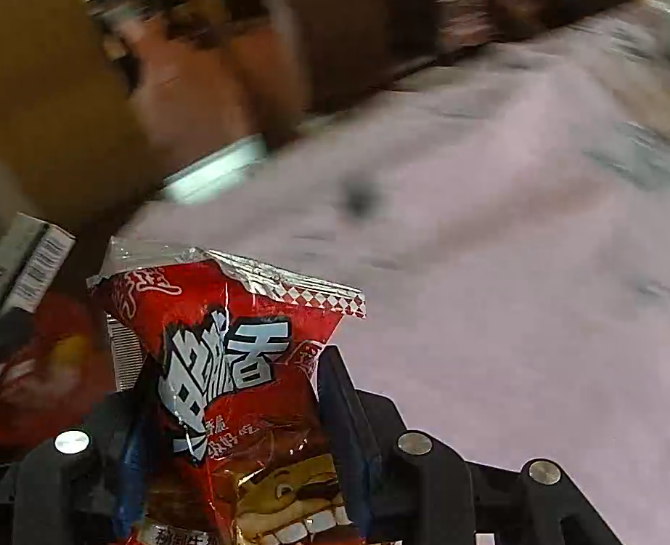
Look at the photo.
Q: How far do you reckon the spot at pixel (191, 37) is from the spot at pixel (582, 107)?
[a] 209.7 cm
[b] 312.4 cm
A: [b]
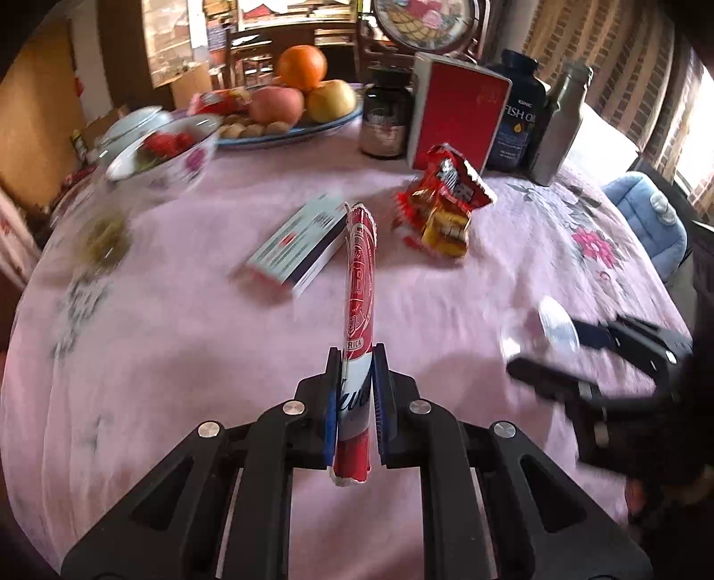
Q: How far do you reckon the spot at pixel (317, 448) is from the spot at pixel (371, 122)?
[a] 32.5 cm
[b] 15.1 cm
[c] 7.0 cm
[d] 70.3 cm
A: [a]
